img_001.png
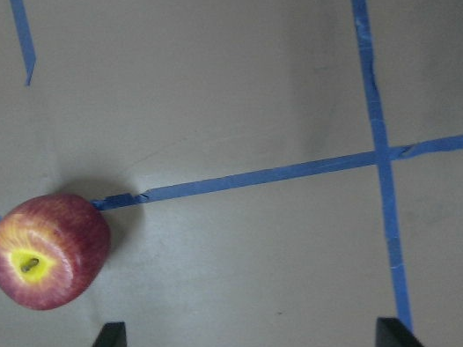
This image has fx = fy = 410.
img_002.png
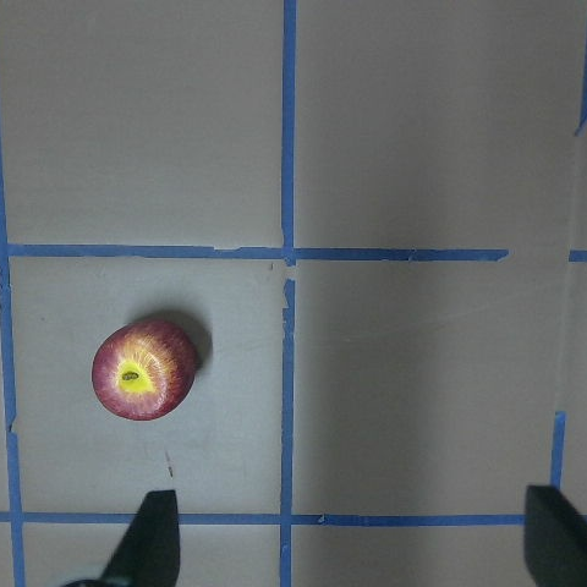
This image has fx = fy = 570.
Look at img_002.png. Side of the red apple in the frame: left.
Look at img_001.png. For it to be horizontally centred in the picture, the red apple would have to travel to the right.
